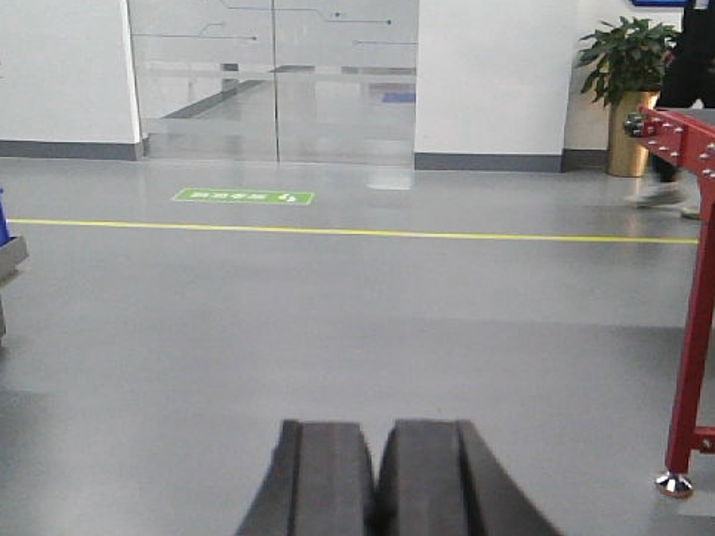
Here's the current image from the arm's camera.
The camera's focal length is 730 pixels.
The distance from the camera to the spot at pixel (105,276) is 284.7 cm.
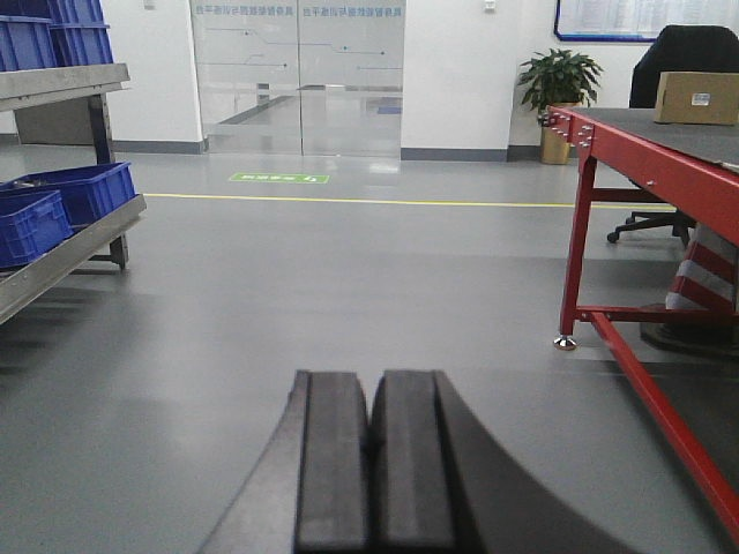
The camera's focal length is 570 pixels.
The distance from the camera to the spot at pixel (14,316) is 221.4 cm.
